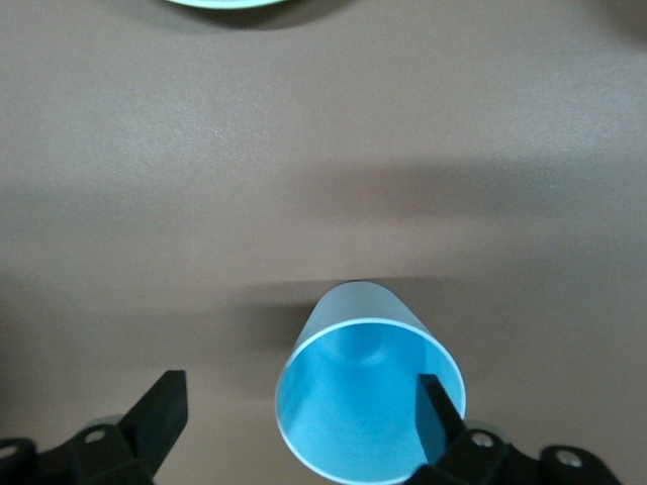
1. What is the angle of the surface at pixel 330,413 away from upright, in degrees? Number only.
5
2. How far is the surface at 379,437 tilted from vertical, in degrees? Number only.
7
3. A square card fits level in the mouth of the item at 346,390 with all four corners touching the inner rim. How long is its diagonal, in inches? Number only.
2.9
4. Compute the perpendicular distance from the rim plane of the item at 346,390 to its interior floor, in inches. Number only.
3.1
